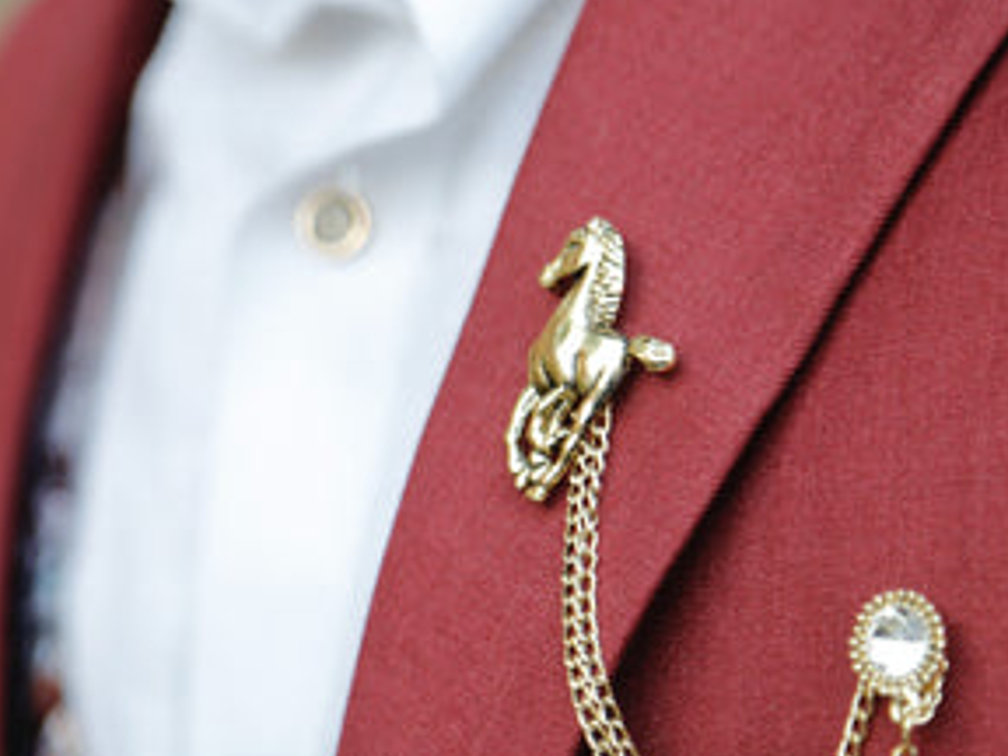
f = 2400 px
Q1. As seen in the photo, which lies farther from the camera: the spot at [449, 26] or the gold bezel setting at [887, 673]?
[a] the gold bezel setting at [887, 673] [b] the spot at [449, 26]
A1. b

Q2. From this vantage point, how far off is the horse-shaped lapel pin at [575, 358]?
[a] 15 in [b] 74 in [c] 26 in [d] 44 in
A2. a

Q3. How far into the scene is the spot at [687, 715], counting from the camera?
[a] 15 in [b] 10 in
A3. a

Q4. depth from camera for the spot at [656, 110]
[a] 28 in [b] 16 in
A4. b

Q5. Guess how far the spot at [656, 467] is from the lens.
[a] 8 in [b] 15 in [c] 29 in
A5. b

